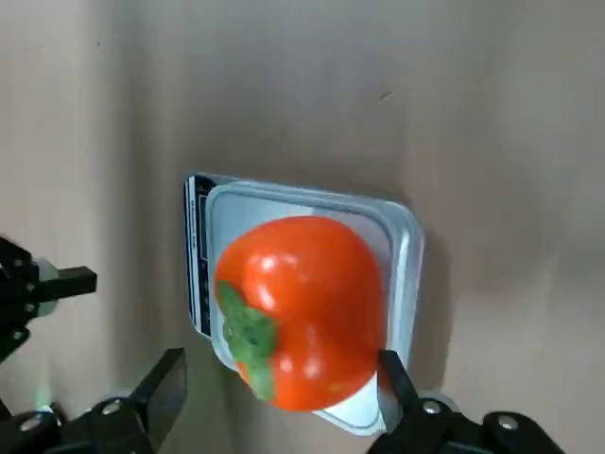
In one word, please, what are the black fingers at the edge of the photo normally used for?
Gripping

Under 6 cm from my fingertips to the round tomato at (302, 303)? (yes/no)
yes

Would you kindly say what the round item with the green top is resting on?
It is resting on a clear and silver rectangular tray.

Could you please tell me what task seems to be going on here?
The robot seems to be placing or picking up a shiny orange, tomato-like item.

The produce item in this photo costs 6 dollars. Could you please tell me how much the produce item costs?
The produce item costs 6 dollars.

